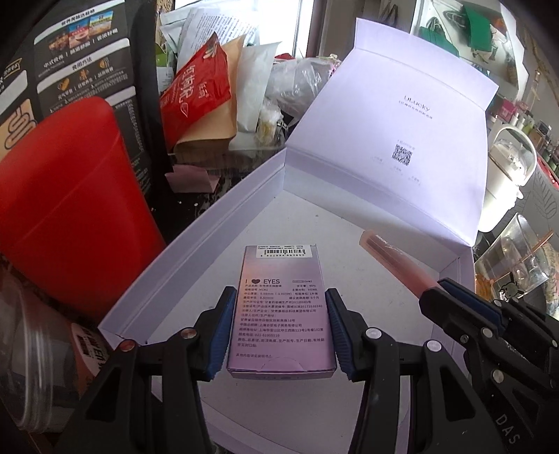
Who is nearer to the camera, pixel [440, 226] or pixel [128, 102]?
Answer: pixel [128, 102]
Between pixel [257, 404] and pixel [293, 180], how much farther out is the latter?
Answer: approx. 0.113 meters
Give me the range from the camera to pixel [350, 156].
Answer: approx. 0.188 meters
